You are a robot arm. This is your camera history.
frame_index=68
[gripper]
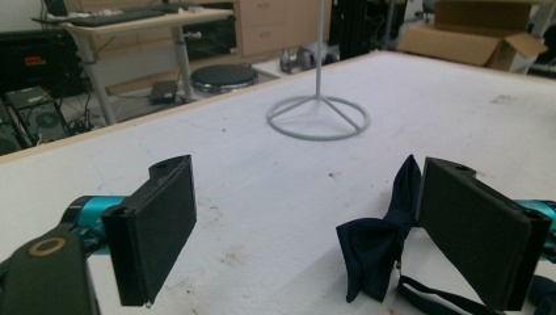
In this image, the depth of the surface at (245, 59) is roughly 2.83m.
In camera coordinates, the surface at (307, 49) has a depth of 2.49m.
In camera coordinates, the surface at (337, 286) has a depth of 0.18m.
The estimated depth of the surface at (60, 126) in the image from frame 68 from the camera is 1.34m.
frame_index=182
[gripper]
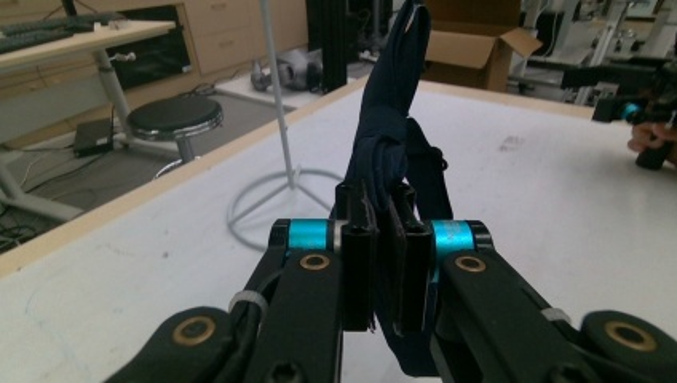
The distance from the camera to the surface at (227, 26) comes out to 2.63m.
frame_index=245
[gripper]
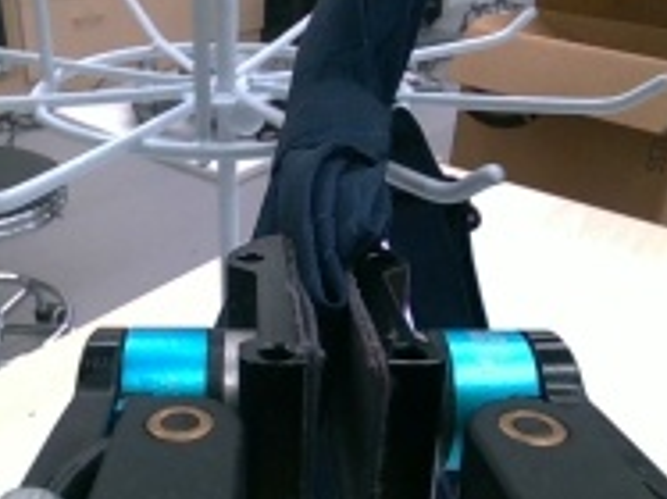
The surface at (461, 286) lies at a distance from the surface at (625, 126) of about 1.67m.
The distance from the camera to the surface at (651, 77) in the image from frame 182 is 0.36m.
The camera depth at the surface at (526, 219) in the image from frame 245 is 0.64m.
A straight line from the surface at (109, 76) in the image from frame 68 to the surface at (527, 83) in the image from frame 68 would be 1.84m long.
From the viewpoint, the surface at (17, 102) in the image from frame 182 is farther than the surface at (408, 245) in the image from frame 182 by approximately 1.28m.
